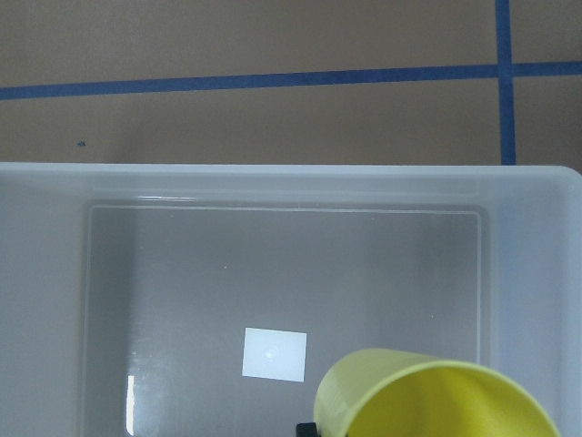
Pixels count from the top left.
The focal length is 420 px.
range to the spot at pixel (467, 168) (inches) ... 7.9
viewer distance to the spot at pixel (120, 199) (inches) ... 12.7
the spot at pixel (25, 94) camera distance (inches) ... 13.2
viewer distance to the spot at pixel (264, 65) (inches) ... 12.5
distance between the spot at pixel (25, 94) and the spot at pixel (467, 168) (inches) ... 13.2
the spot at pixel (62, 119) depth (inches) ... 13.1
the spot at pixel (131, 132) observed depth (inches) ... 12.8
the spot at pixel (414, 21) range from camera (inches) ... 12.1
